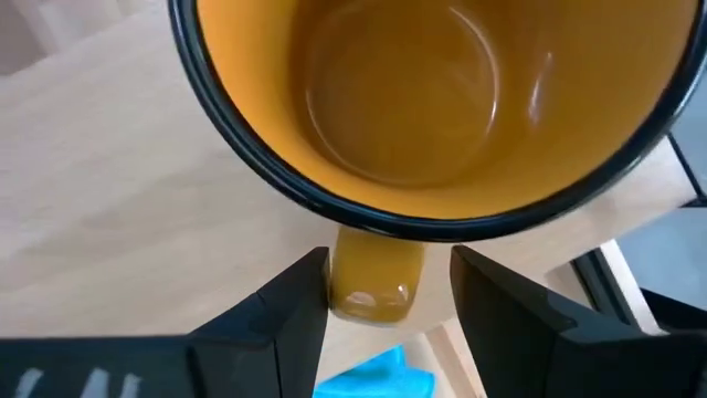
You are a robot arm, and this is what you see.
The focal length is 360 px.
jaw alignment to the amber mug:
Right by 2.1 cm, then up by 3.6 cm
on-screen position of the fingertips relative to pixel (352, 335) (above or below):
Above
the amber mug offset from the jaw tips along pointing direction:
5.2 cm
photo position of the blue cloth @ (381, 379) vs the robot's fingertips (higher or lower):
Lower
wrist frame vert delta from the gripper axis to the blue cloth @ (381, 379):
Down by 17.4 cm
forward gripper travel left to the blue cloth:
11.6 cm
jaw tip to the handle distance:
1.4 cm
